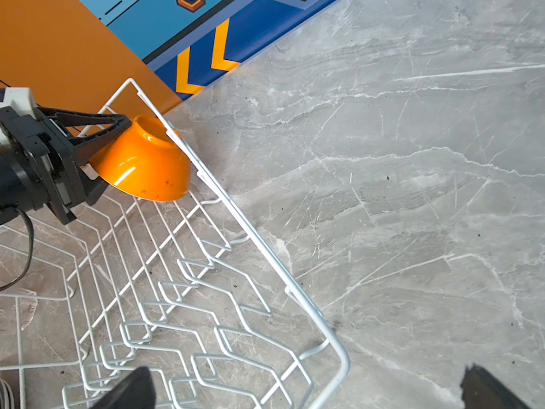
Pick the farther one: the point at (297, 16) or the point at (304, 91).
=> the point at (297, 16)
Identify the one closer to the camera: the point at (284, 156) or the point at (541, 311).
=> the point at (541, 311)
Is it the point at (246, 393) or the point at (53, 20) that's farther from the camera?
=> the point at (53, 20)
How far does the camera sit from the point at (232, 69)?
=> 59.3 centimetres
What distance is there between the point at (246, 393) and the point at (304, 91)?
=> 35.2 centimetres
